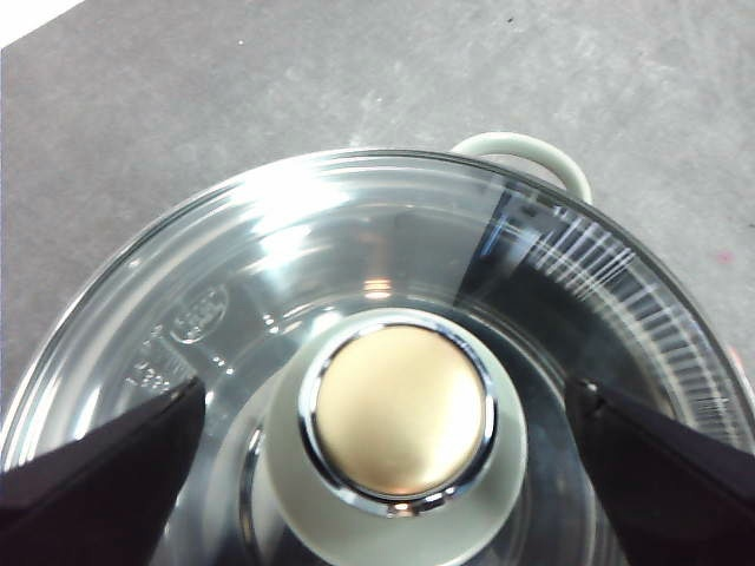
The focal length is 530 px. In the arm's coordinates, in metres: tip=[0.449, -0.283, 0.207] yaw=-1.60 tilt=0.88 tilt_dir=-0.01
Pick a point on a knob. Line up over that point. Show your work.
Knob: pixel (400, 418)
Going straight down, the gripper lands at: (385, 392)
Offset right in the picture ≈ 0.003 m
Offset up in the picture ≈ -0.009 m
Picture right, in the arm's axes = (cos(yaw), sin(yaw)) = (cos(-1.60), sin(-1.60)) = (-0.029, -1.000)
Picture up, in the arm's axes = (-sin(yaw), cos(yaw)) = (1.000, -0.029)
Move = offset right × picture right + offset up × picture up = 0.003 × (-0.029, -1.000) + (-0.009) × (1.000, -0.029) = (-0.009, -0.003) m
Target = tip + move = (0.449, -0.283) + (-0.009, -0.003) = (0.440, -0.286) m
Distance to move = √((-0.009)² + (-0.003)²) = 0.009 m
Lined up before the move (within 0.02 m)? 0.009 < 0.02, so yes
